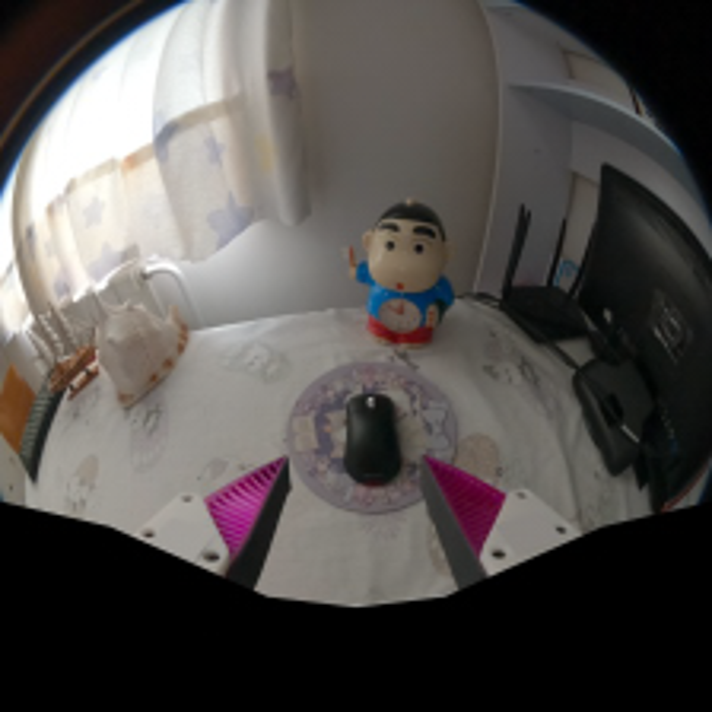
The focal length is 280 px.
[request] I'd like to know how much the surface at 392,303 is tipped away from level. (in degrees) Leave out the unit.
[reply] 88
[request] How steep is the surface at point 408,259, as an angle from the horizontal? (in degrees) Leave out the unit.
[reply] 64
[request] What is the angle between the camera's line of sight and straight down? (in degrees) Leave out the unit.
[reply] 42
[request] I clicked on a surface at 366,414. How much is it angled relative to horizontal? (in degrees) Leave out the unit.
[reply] 13
